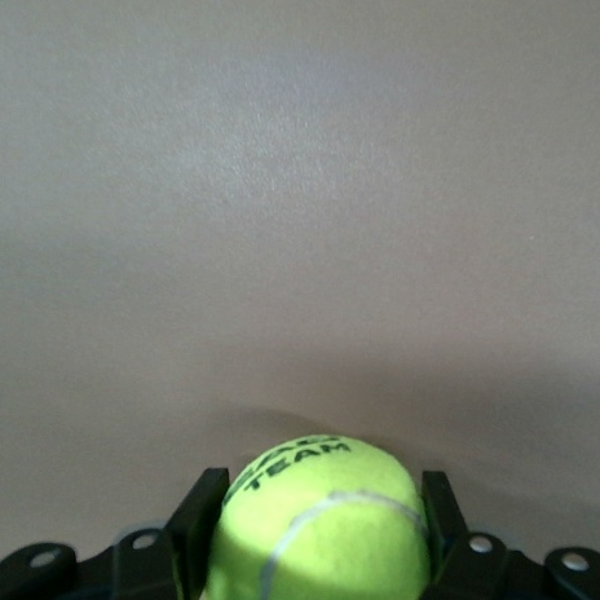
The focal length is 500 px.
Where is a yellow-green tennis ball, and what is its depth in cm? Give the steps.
Location: (320, 539)
Edge pixels: (217, 528), (424, 528)
Size in pixels = 424 - 217 = 207 px
True size: about 5.4 cm
Depth = focal length * true size / size in pixels = 500 * 5.4 / 207 = 13.0 cm
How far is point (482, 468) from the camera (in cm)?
17.5
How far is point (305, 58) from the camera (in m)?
0.168
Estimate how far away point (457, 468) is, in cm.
17.6
